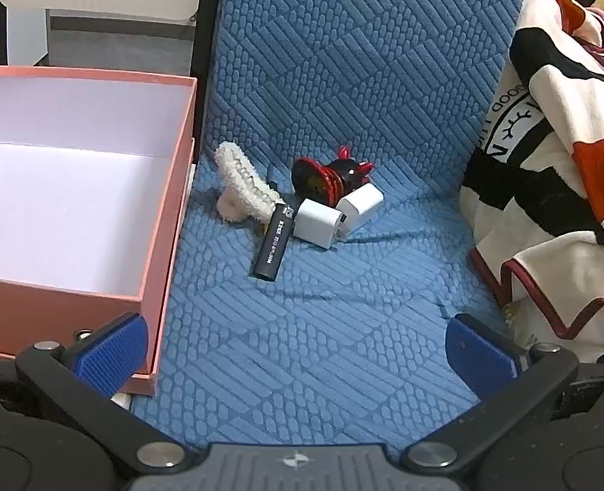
Operator: Which of the dark stick-shaped gadget at [272, 243] and the blue seat cover at [299, 353] is at the greater distance from the camera?
a. the dark stick-shaped gadget
b. the blue seat cover
Robot: a
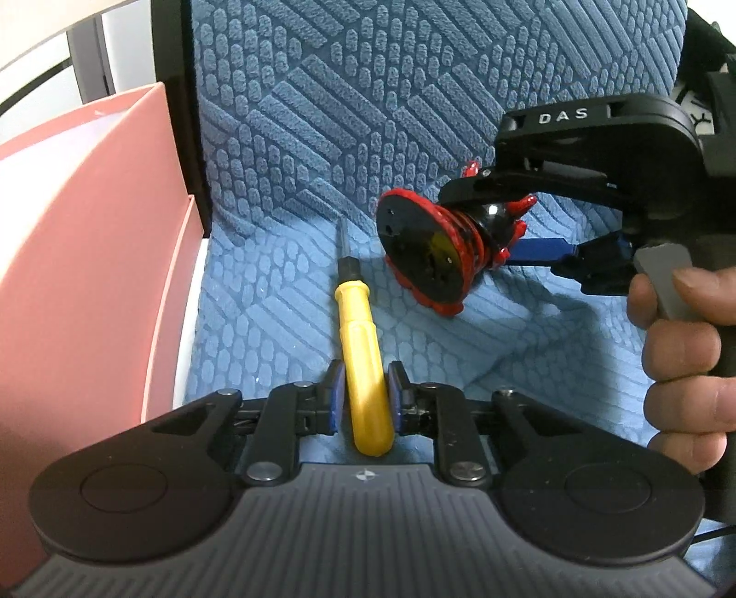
Operator: Which of the yellow screwdriver at [361, 359] and the pink box at [92, 258] is at the greater distance from the camera?
a. the yellow screwdriver
b. the pink box
Robot: a
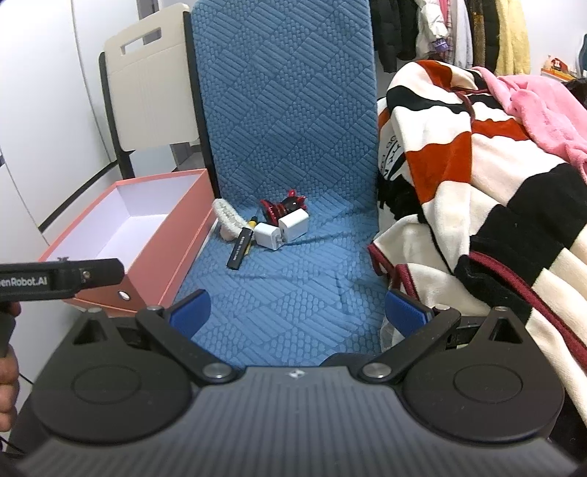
Operator: Which of the striped blanket at [476, 206] and pixel [339, 210] is at the greater distance from the camera?
a. the striped blanket at [476, 206]
b. pixel [339, 210]
Robot: b
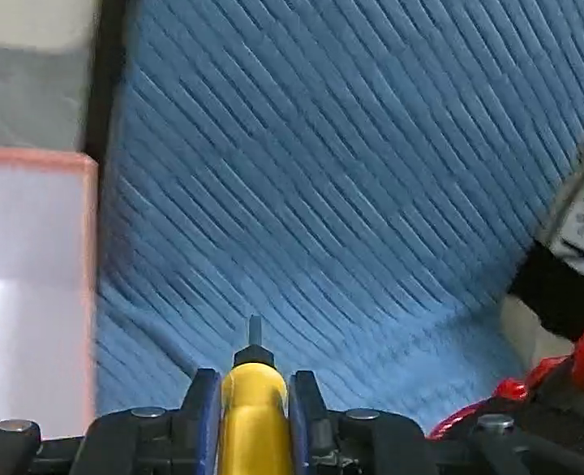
Operator: Which of the yellow screwdriver at [255, 465] and the ribbed blue cushion at [363, 59] is at the greater distance from the camera?
a. the ribbed blue cushion
b. the yellow screwdriver
Robot: a
